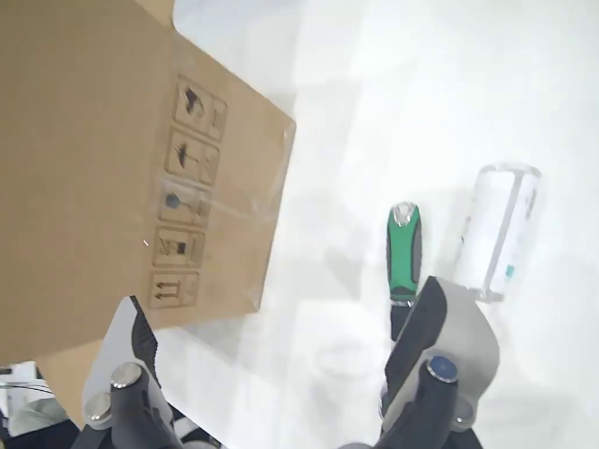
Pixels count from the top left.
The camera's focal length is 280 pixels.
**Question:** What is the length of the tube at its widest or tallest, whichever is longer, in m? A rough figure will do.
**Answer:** 0.10m

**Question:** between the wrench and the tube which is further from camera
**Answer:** the wrench

